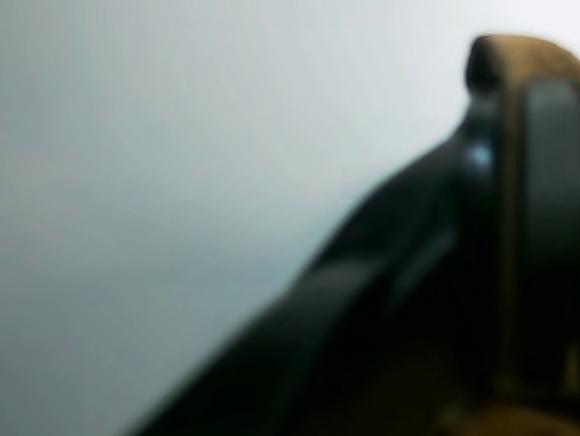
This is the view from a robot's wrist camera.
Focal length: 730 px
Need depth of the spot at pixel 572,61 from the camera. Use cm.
I'd estimate 17.7cm.
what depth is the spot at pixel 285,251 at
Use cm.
19.0cm, roughly.
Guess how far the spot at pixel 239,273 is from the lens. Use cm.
I'd say 19.2cm.
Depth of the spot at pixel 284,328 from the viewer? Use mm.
Somewhere near 74mm.
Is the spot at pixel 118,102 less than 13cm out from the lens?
no
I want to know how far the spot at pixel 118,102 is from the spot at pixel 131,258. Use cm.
It's about 4.2cm.
